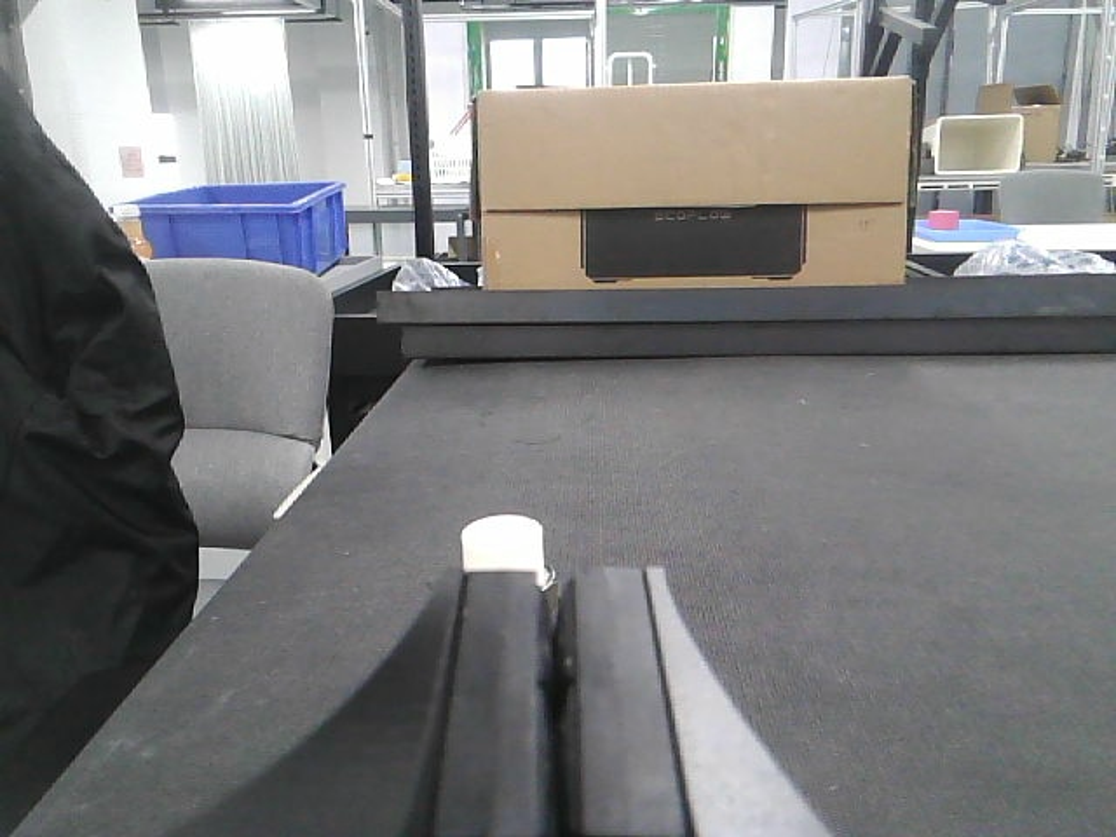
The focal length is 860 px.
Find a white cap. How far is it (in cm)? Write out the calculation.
Pixel: (508, 546)
Opposite edges: (462, 537), (545, 554)
Apparent size = √((545 − 462)² + (554 − 537)²) = 85 px
Physical size ≈ 3.4 cm
Distance = focal length × physical size / apparent size = 860 × 3.4 / 85 = 34.4 cm
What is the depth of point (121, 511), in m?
0.70
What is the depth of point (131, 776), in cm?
35.4
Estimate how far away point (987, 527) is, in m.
0.54
